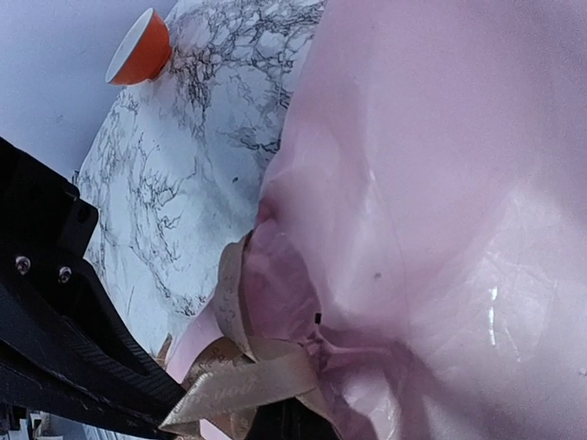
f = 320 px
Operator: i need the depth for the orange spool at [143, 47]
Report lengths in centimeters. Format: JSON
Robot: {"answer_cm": 31.4}
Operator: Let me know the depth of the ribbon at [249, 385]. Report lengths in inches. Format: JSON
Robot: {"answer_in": 2.7}
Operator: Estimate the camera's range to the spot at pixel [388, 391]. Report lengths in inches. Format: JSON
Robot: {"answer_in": 3.3}
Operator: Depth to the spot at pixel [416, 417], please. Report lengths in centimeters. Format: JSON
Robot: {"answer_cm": 7.0}
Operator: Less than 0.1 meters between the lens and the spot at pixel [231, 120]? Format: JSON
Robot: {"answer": false}
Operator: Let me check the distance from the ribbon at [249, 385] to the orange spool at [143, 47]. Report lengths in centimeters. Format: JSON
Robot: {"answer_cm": 38.2}
